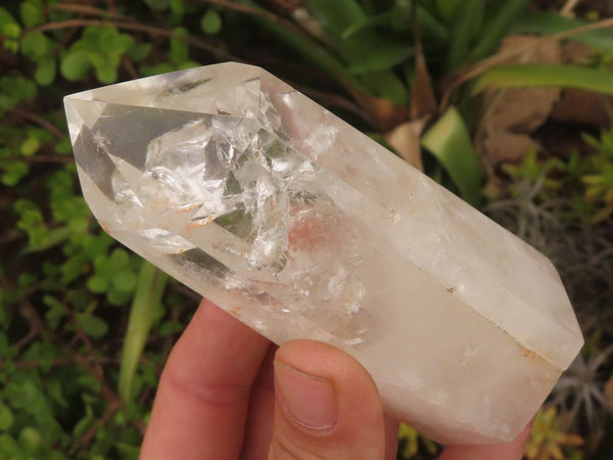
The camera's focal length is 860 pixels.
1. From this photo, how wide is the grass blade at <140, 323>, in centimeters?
0.8 centimeters
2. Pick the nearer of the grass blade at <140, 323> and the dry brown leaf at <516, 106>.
The grass blade
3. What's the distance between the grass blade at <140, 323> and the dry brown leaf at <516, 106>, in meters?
0.175 meters
